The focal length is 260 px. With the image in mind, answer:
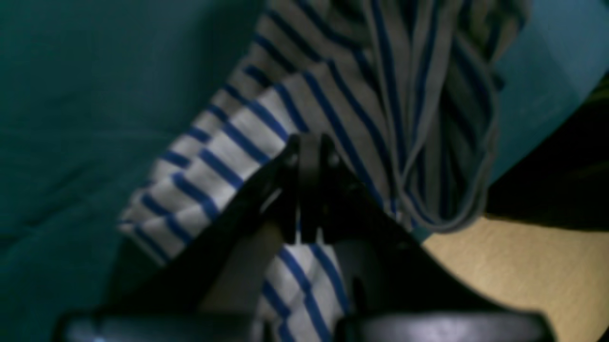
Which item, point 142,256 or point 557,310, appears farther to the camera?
point 557,310

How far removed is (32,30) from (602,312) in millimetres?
1918

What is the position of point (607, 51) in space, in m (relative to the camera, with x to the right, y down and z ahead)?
(0.281, -0.115, 0.236)

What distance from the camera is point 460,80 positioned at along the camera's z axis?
0.551ft

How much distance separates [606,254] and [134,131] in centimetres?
183.9

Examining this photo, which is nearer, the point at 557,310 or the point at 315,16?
the point at 315,16

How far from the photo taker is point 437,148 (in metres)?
0.173

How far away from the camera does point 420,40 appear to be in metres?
0.169

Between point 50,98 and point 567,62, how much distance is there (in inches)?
16.20

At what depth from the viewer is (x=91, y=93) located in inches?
6.84

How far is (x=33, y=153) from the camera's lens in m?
0.166

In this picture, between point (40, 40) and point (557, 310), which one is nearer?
point (40, 40)

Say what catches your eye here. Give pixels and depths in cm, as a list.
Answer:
- cloth (305,109): 17.6 cm

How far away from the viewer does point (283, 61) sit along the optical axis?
0.184 m

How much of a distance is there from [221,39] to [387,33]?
11.7 centimetres

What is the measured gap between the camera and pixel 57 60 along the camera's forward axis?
172 millimetres

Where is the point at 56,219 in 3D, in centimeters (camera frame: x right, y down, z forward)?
(-16.4, 3.0, 16.5)

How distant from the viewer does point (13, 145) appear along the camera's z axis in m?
0.165
